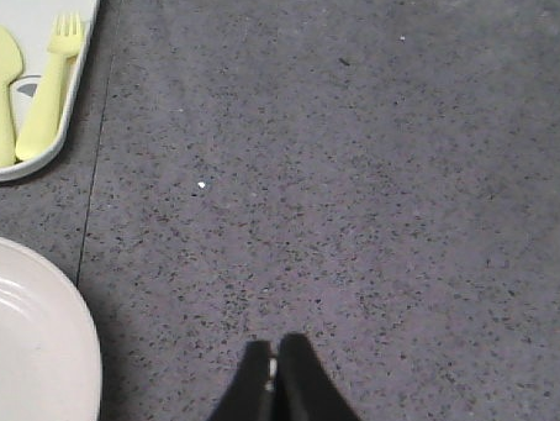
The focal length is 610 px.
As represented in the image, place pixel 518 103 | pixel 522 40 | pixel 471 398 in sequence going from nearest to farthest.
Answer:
pixel 471 398 → pixel 518 103 → pixel 522 40

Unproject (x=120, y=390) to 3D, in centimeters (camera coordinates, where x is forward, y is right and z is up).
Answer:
(27.4, -7.2, -8.1)

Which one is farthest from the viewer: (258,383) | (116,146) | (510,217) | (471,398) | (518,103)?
(518,103)

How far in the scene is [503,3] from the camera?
0.50m

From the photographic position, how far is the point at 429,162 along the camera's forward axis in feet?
1.23

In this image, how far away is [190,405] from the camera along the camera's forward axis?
26.7 cm

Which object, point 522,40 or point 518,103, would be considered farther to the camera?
point 522,40

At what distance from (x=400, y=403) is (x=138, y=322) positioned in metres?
0.13

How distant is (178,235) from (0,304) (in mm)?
94

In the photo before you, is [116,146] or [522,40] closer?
[116,146]

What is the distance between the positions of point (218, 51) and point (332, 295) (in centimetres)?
23.6

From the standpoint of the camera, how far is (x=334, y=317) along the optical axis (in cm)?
29.8

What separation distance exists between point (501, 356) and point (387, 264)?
0.07 metres

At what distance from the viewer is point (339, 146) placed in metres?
0.39

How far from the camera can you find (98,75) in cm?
43.9

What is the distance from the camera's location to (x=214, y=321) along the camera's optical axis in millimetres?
297

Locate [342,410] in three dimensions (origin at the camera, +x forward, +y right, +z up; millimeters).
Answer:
(85, 9, -28)

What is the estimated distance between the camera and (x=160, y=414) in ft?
0.87

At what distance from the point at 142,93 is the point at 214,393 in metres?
0.23

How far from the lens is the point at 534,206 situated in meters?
0.35

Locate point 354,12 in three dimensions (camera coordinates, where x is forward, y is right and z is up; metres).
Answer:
(0.496, 0.060, 0.160)

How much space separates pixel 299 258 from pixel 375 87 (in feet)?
0.54
